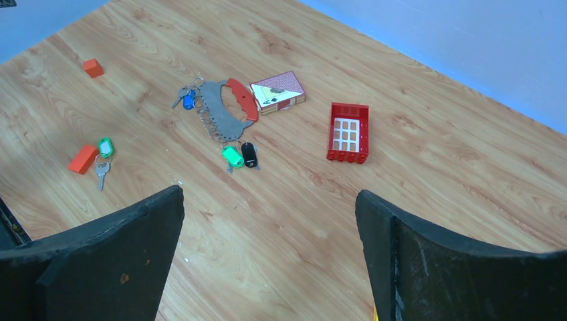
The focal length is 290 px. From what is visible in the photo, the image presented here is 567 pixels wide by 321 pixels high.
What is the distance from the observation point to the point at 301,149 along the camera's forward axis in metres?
0.497

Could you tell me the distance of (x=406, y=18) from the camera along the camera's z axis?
1.801 ft

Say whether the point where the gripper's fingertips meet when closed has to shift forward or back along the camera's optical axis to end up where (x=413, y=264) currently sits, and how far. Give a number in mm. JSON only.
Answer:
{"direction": "back", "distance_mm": 66}

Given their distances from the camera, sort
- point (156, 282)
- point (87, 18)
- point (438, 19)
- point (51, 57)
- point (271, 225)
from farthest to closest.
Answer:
point (87, 18) → point (51, 57) → point (438, 19) → point (271, 225) → point (156, 282)

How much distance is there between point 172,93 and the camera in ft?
1.851

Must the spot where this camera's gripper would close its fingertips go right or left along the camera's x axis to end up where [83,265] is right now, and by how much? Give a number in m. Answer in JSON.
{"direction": "left", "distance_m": 0.045}

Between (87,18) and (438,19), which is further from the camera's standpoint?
(87,18)

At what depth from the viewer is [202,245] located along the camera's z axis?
1.396 ft

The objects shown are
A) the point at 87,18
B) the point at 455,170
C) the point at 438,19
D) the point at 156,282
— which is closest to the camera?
the point at 156,282

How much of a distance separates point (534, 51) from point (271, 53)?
1.483 feet

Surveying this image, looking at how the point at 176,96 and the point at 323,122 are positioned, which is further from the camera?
the point at 176,96

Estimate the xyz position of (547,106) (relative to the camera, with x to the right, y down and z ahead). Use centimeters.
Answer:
(45.5, -8.9, 48.5)

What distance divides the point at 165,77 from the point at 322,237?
441 millimetres

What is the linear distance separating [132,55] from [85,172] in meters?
0.282

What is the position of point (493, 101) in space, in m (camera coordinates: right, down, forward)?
(0.401, -0.108, 0.534)

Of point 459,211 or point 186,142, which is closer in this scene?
point 459,211

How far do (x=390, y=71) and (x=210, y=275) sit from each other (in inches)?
19.64

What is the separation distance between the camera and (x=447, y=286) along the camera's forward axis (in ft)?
0.219

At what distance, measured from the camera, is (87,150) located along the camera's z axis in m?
0.493

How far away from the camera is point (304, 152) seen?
0.494 metres

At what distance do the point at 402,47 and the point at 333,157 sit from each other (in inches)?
12.17

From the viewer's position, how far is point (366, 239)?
0.422ft

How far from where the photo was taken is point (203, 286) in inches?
15.69

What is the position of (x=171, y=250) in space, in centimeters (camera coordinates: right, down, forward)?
(-5.0, 4.2, 13.1)

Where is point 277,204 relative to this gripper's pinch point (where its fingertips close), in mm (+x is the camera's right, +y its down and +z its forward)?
(2, 54, 302)

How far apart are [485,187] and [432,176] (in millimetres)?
82

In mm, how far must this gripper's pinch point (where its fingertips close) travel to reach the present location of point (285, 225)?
298
